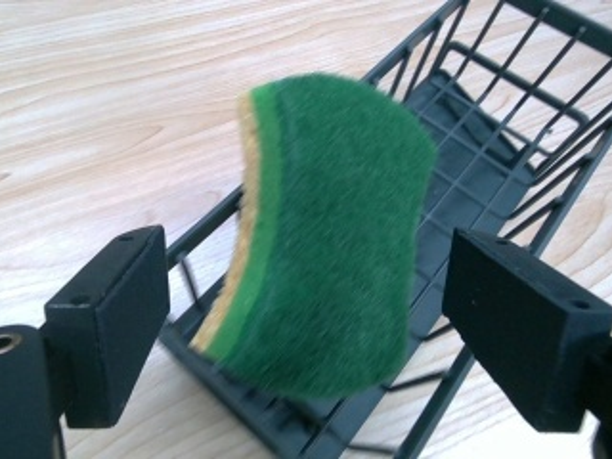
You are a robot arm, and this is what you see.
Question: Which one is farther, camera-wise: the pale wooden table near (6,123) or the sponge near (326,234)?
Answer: The pale wooden table.

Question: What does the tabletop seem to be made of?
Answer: Light-coloured wood or wood laminate

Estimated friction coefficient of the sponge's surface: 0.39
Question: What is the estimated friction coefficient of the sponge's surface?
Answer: 0.39

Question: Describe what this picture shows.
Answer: A green sponge with a yellowish side sits on a dark wire basket on a pale wood-grain surface, with the black fingers of a gripper on either side.

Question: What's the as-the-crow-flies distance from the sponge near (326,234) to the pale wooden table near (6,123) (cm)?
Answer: ~24.9 cm.

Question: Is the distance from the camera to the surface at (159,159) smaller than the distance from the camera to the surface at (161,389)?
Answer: Nope.

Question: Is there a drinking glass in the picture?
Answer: No

